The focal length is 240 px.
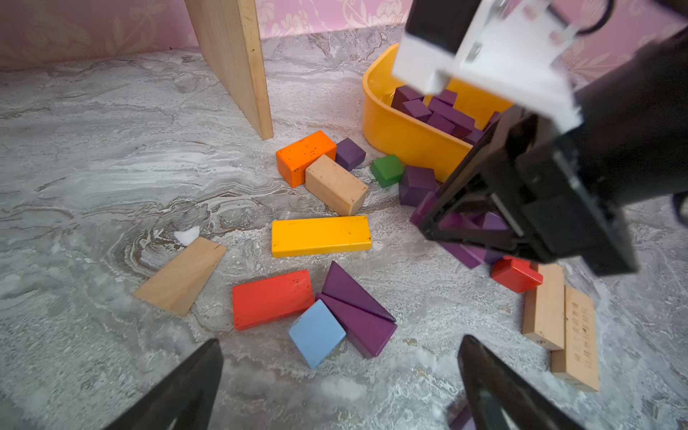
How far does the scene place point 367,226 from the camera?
0.230 meters

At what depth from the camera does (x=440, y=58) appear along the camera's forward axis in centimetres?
11.8

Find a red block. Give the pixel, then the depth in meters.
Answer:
[272, 298], 0.188 meters

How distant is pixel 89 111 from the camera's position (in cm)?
28.4

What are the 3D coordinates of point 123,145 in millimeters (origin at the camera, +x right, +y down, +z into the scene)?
(-239, -67, 265)

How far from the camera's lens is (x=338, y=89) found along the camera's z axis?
14.36 inches

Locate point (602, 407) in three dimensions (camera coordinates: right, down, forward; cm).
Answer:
(20.5, 14.4, 18.9)

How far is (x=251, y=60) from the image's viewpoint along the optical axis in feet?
0.718

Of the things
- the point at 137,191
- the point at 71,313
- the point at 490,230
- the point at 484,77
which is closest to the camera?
the point at 484,77

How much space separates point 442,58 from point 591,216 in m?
0.090

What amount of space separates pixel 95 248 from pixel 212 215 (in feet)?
0.304

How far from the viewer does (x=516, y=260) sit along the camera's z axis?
21.4 centimetres

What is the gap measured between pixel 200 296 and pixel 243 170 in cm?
12.8

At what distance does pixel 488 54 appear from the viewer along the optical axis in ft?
0.378

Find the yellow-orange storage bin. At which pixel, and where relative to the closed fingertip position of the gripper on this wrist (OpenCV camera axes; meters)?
[402, 138], offset (0.066, -0.124, 0.168)

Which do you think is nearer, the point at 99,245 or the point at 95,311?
the point at 95,311

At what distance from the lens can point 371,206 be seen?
0.857 feet

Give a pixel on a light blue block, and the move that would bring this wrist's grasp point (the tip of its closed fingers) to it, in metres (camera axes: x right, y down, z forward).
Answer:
[316, 333], offset (-0.017, 0.028, 0.070)

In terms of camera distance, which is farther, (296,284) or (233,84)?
(233,84)

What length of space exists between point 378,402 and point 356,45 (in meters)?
0.490
